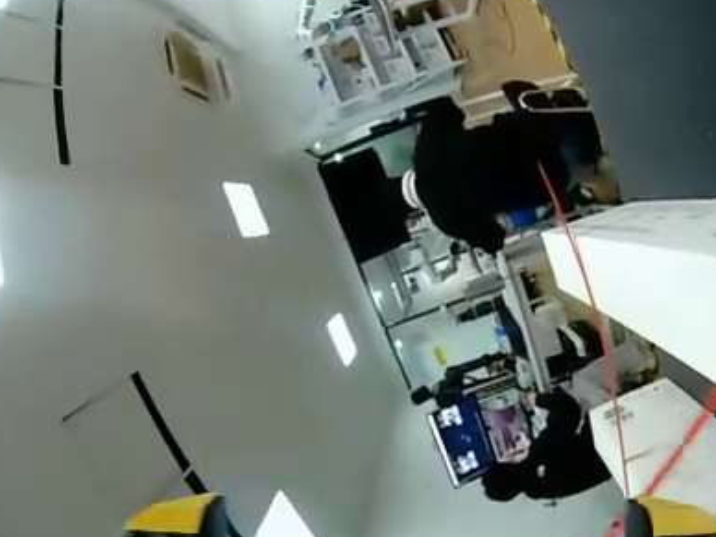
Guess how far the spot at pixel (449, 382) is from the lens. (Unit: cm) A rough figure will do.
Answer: 328
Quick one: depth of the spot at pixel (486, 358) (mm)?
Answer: 3277
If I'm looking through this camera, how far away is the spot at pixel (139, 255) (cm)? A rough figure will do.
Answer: 217
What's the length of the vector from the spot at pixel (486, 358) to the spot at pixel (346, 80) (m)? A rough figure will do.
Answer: 3.48
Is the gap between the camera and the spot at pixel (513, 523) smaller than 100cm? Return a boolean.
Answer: False
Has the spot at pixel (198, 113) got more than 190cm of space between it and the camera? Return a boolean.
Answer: True
